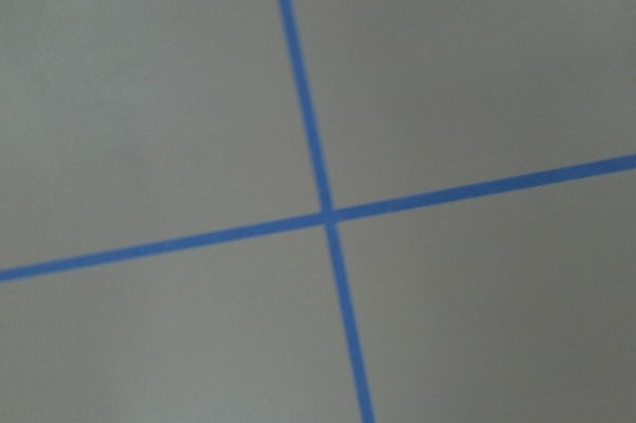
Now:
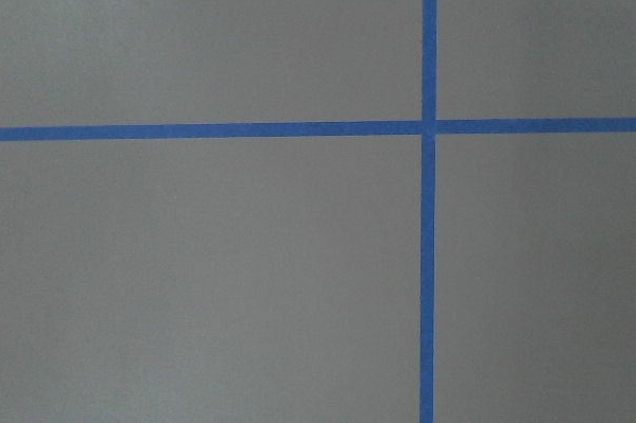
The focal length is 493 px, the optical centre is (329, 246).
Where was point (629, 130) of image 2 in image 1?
[514, 189]
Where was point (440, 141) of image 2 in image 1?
[341, 227]
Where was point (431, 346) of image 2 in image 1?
[369, 415]
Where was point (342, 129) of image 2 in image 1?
[253, 232]
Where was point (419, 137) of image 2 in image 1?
[323, 227]
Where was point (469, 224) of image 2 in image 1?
[382, 298]
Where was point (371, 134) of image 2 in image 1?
[279, 232]
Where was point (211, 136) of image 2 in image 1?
[143, 256]
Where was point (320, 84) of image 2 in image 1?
[227, 196]
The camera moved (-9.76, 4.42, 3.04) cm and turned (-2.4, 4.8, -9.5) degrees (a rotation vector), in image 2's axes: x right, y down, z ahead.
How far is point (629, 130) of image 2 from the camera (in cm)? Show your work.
In image 1: (514, 189)
Lens distortion: small
With the camera's turn undone = (514, 189) rotated by (2.4, -4.8, 9.5) degrees = (477, 197)
Shift in x = 477 - 629 = -152 px
Pixels from centre = 477 - 329 = 148 px
Depth = (focal length × move right - pixels from centre × move ahead) / shift = (493 × (-9.76) - 148 × 3.04) / (-152) = (-4811.68 - 449.92) / (-152) = -5261.6 / (-152) = 34.6 cm
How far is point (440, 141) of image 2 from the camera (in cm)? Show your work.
In image 1: (341, 227)
Lens distortion: small
With the camera's turn undone = (341, 227) rotated by (2.4, -4.8, 9.5) degrees = (305, 205)
Shift in x = 305 - 440 = -135 px
Pixels from centre = 305 - 329 = -24 px
Depth = (focal length × move right - pixels from centre × move ahead) / shift = (493 × (-9.76) - (-24) × 3.04) / (-135) = (-4811.68 - (-72.96)) / (-135) = -4738.72 / (-135) = 35.1 cm
